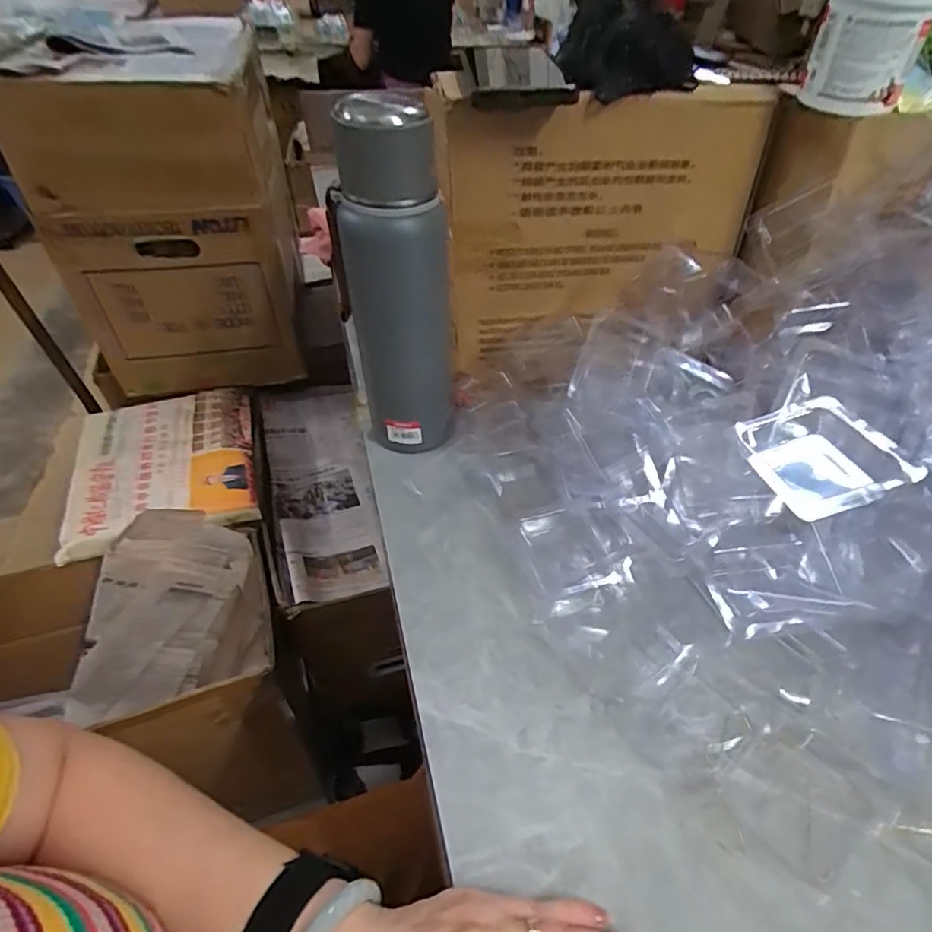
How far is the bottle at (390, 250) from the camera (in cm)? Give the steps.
Opposite edges: (376, 89), (409, 453)
True span ~ 30.0 cm
Apparent span = sqrt((409 - 376)**2 + (453 - 89)**2) = 365 px
Focal length ~ 570 px
Distance = focal length * true span / apparent span = 570 * 30.0 / 365 = 46.8 cm
